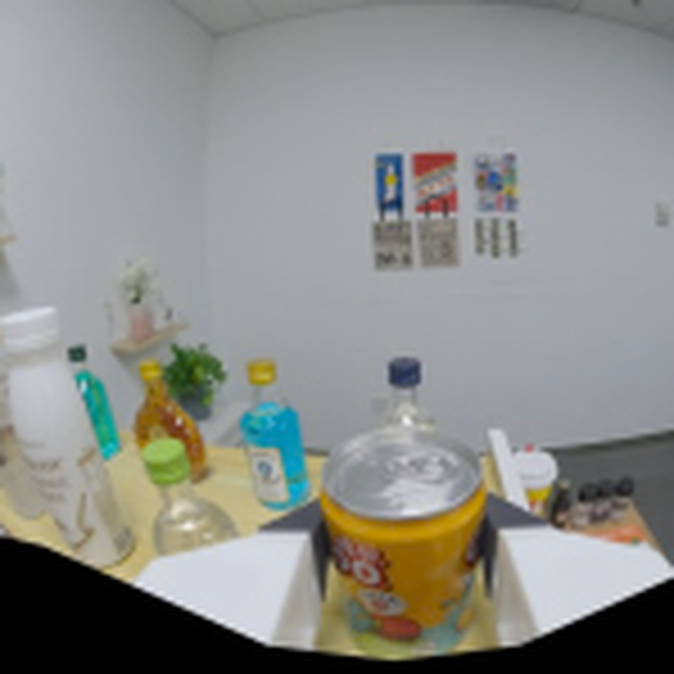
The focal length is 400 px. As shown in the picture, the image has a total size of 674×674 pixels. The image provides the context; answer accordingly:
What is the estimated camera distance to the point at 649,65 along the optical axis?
4.102ft

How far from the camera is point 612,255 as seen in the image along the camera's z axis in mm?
1608

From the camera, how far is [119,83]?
119.0 centimetres

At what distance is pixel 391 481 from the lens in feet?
0.330

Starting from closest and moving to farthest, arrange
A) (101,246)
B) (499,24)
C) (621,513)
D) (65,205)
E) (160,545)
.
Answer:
(160,545) → (621,513) → (65,205) → (101,246) → (499,24)

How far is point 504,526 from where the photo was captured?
3.60 inches

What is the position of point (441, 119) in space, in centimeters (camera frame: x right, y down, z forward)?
(47.5, -104.4, 164.8)

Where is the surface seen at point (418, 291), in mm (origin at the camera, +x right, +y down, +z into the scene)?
(391, -218, 1877)

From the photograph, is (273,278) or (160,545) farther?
(273,278)

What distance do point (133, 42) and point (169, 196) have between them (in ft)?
2.617

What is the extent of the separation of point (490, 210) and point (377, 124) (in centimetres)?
69.7

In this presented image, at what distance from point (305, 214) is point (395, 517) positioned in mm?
1937

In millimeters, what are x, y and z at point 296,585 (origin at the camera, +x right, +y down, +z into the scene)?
(-11, 58, 78)

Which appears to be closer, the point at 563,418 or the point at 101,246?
the point at 101,246

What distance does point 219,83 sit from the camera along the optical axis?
1832 millimetres

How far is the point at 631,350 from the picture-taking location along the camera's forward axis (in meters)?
1.693

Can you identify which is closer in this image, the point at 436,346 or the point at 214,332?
the point at 436,346

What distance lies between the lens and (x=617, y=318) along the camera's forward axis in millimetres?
1675

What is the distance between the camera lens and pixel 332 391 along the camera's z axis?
2107 millimetres

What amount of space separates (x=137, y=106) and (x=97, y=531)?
1772 mm

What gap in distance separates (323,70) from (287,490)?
6.788 ft

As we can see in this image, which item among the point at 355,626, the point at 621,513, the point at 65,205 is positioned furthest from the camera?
the point at 65,205

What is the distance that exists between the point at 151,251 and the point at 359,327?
1.075 metres
